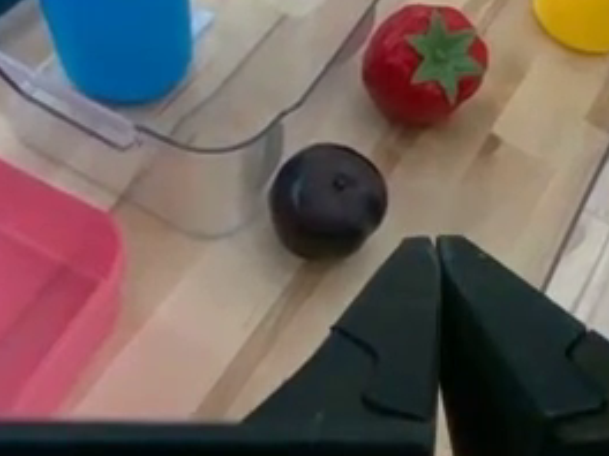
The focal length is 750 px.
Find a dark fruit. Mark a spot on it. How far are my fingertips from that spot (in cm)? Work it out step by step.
Where the fingertips would meet: at (437, 264), depth ≈ 11.0 cm
Dark fruit: at (328, 187), depth ≈ 34.9 cm
Forward = object depth - fingertip depth = 34.9 - 11.0 = 23.9 cm
Right of the fingertips ≈ -2.8 cm
Down from the fingertips ≈ 0.6 cm
Total distance = √(forward² + right² + down²) = √(23.9² + (-2.8)² + 0.6²) = 24.1 cm
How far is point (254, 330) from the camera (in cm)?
35.8
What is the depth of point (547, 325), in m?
0.076
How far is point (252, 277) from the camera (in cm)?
37.2
